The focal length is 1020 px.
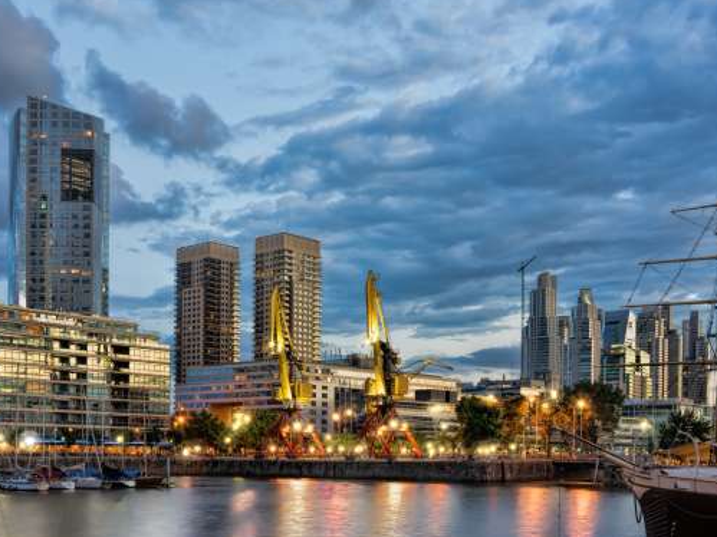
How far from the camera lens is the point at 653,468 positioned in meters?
67.3

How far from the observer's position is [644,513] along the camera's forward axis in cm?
6943

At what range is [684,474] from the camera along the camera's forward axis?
6842 centimetres

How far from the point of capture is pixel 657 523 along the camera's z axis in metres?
68.8
